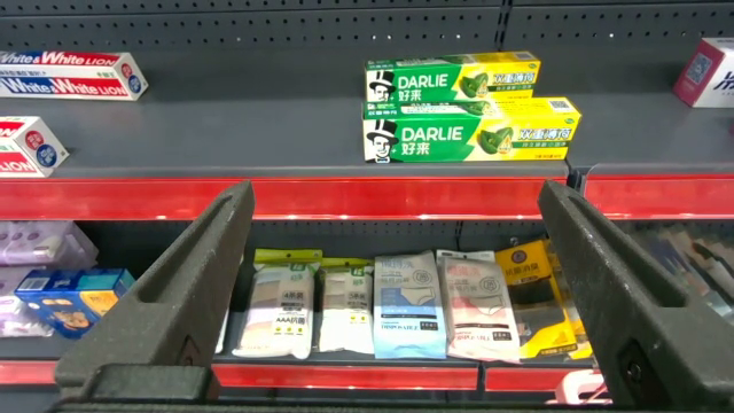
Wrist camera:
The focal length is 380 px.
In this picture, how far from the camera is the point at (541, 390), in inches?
It's 25.2in away.
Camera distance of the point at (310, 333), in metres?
Roughly 0.670m from the viewpoint.
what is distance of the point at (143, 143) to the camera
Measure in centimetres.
About 37.6cm from the camera.
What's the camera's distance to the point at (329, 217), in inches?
The camera is 13.5in from the point at (329, 217).
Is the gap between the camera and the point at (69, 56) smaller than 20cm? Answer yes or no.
No
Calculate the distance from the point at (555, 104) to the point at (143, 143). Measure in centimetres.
I'd say 39.1cm.
